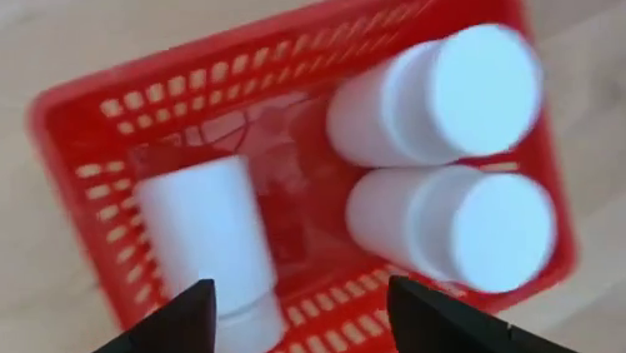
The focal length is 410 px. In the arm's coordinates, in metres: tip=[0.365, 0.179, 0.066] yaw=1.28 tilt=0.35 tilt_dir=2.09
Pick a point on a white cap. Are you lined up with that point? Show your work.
White cap: pixel (249, 336)
Going straight down, the gripper lands at: (272, 268)
Gap right in the image ~ -0.009 m
Gap up in the image ~ -0.020 m
Image right, in the arm's axes = (cos(yaw), sin(yaw)) = (cos(1.28), sin(1.28)) = (0.287, 0.958)
Image up, in the arm's axes = (-sin(yaw), cos(yaw)) = (-0.958, 0.287)
Move = gap right * image right + gap up * image up = -0.009 * (0.287, 0.958) + (-0.020) * (-0.958, 0.287) = (0.017, -0.014) m
Target = tip + move = (0.365, 0.179) + (0.017, -0.014) = (0.382, 0.165) m
Length of the move = sqrt(0.017**2 + (-0.014)**2) = 0.022 m
Lined up (within 0.02 m)? 0.022 >= 0.02, so no
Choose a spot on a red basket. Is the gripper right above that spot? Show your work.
Red basket: pixel (226, 95)
Going straight down, the gripper lands at: (272, 268)
Gap right in the image ~ -0.011 m
Gap up in the image ~ 0.061 m
Image right, in the arm's axes = (cos(yaw), sin(yaw)) = (cos(1.28), sin(1.28)) = (0.287, 0.958)
Image up, in the arm's axes = (-sin(yaw), cos(yaw)) = (-0.958, 0.287)
Move = gap right * image right + gap up * image up = -0.011 * (0.287, 0.958) + 0.061 * (-0.958, 0.287) = (-0.062, 0.007) m
Target = tip + move = (0.365, 0.179) + (-0.062, 0.007) = (0.303, 0.186) m
Length of the move = sqrt((-0.062)**2 + 0.007**2) = 0.062 m
Lined up (within 0.02 m)? 0.062 >= 0.02, so no
